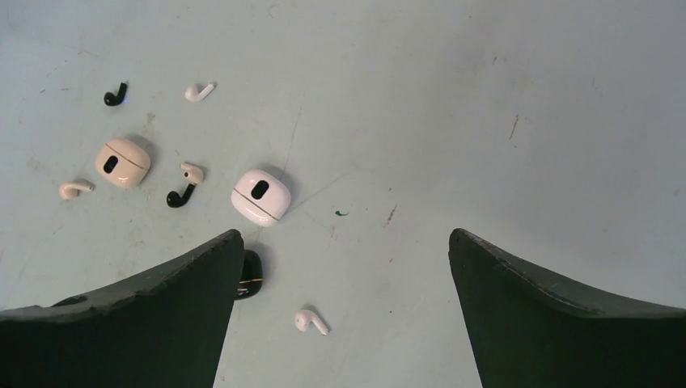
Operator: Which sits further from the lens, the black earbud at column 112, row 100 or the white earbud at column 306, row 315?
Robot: black earbud
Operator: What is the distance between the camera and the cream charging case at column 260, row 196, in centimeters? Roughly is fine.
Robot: 32
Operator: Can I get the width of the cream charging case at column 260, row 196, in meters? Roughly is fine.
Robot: 0.05
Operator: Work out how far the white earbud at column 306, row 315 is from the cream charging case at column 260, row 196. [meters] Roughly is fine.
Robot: 0.11
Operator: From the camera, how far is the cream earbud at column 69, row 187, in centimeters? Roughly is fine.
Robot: 36
